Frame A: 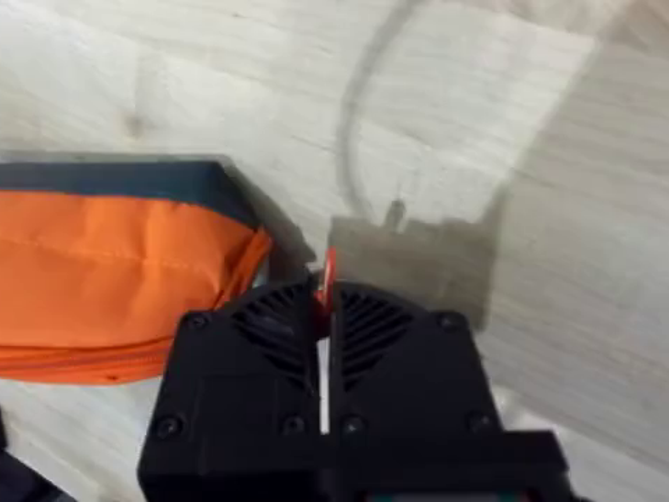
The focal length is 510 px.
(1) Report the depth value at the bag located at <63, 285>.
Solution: 20.4 centimeters
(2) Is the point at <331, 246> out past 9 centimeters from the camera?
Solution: yes
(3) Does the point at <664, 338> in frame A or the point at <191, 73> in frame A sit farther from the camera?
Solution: the point at <191, 73> in frame A
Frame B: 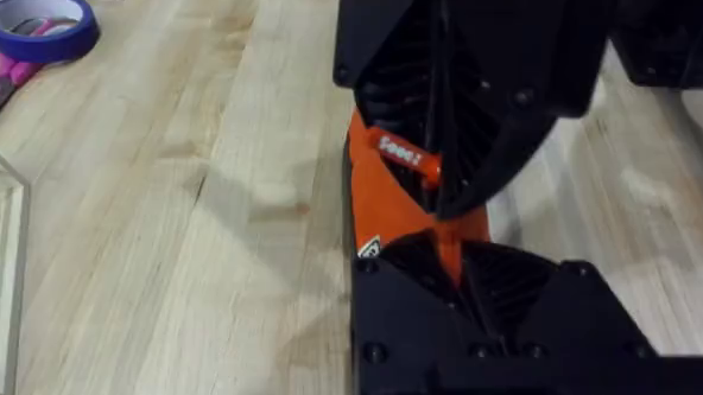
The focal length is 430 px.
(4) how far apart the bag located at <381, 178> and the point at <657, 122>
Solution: 28.8 centimeters
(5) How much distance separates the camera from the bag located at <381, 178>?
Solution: 21.5 centimeters
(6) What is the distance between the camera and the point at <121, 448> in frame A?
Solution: 37.5 centimeters
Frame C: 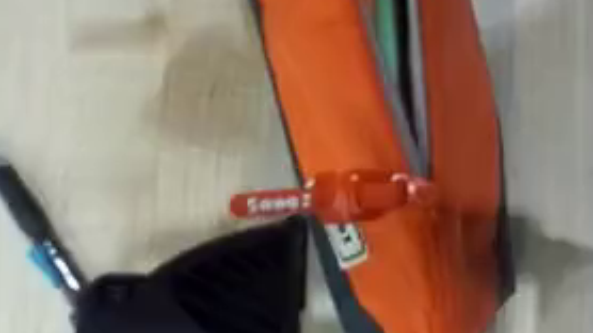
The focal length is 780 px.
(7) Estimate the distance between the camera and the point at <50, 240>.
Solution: 35.0 centimeters
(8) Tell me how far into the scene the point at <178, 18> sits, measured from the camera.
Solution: 37.1 centimeters
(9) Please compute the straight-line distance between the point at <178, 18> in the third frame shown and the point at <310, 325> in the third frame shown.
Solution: 15.6 centimeters
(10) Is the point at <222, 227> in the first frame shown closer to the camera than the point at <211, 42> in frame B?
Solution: yes
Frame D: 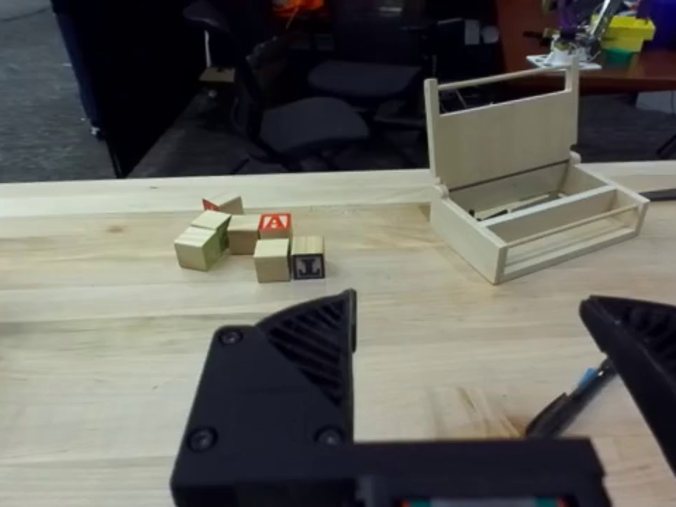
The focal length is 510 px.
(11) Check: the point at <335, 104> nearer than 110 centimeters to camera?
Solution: no
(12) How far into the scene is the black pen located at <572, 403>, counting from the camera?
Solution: 34.3 centimeters
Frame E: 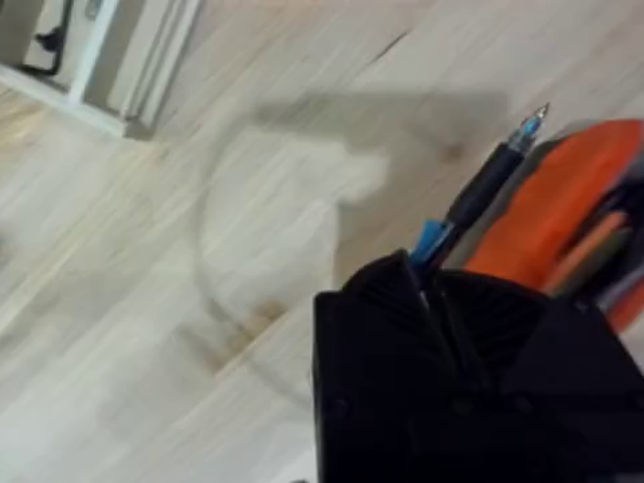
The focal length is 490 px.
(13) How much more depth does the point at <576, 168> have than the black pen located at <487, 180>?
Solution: 6.2 centimeters
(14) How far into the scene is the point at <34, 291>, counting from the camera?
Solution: 37.5 centimeters
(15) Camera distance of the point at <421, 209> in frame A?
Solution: 19.9 centimeters
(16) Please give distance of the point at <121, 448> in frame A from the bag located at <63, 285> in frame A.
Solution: 22.1 centimeters
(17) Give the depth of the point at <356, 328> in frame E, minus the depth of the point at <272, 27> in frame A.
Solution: -5.1 centimeters
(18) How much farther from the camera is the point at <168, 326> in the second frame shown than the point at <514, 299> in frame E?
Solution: 12.2 centimeters
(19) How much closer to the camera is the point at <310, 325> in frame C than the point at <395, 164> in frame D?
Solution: 230.9 centimeters
